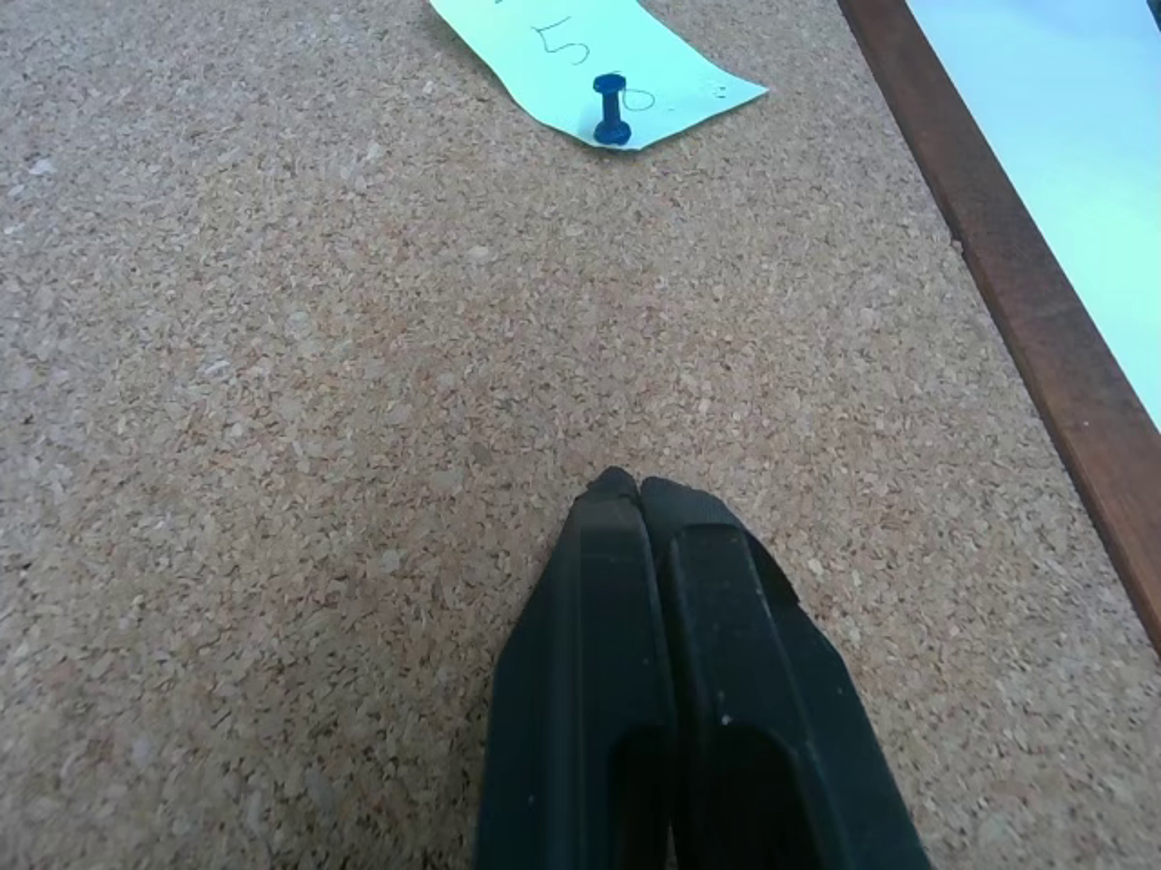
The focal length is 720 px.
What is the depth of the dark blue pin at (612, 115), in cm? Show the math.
Real size ≈ 1.4 cm
Opposite edges: (612, 73), (612, 145)
Size in pixels = 145 − 73 = 72 px
Depth = focal length × real size / size in pixels = 720 × 1.4 / 72 = 14.0 cm
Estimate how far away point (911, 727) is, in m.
0.09
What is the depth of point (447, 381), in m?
0.11
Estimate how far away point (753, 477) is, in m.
0.11
